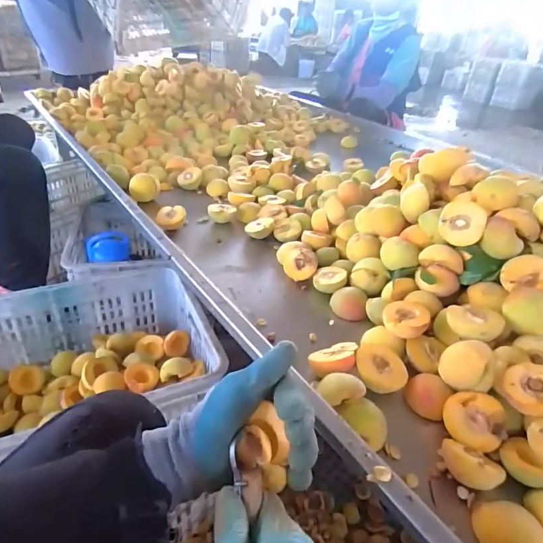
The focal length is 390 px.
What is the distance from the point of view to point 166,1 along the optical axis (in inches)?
56.75

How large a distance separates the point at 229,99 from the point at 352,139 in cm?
48.9

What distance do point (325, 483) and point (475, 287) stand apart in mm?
477

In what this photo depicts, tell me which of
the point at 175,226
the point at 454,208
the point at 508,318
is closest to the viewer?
the point at 508,318

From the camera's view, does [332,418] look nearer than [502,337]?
Yes

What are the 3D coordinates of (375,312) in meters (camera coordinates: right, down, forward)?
(0.146, 0.058, 0.547)

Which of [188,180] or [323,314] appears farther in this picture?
[188,180]

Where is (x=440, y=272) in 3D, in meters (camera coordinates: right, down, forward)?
(0.245, 0.001, 0.561)

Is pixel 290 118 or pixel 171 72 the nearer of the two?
pixel 171 72

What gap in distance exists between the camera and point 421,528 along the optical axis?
1.033 ft

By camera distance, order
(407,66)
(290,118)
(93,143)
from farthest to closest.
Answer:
(407,66) → (290,118) → (93,143)

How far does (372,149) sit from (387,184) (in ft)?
2.49

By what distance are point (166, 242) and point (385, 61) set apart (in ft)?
5.18

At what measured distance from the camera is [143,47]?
4.440 feet

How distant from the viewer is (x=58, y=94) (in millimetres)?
1494

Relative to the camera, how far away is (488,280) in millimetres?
528

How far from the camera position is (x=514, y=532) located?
33.6 centimetres

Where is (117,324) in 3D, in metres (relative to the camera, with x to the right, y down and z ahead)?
(-0.364, 0.125, 0.912)

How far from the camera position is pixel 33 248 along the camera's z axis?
40.02 inches

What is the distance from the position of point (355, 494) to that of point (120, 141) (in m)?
1.06

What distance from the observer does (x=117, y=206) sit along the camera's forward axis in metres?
1.14

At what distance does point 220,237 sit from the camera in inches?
29.95

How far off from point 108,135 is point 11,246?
0.39m
